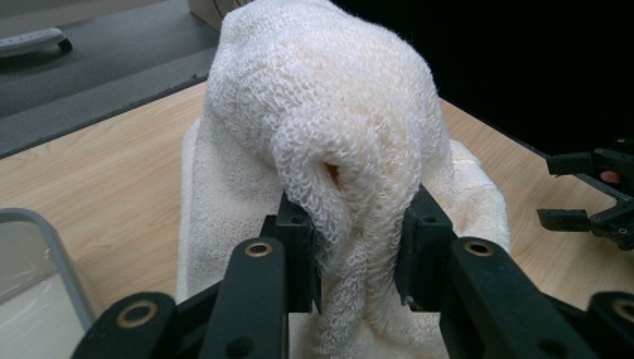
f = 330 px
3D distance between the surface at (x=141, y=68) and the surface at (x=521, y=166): 1.615 meters.
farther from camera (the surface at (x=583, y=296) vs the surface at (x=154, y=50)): The surface at (x=154, y=50).
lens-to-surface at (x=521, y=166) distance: 0.427 meters.
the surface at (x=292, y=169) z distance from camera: 0.080 meters.
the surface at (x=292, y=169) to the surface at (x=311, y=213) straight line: 0.012 meters.
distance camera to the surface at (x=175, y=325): 0.059 meters.
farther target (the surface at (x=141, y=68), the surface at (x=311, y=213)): The surface at (x=141, y=68).
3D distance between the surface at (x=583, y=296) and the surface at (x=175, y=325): 0.397 meters.
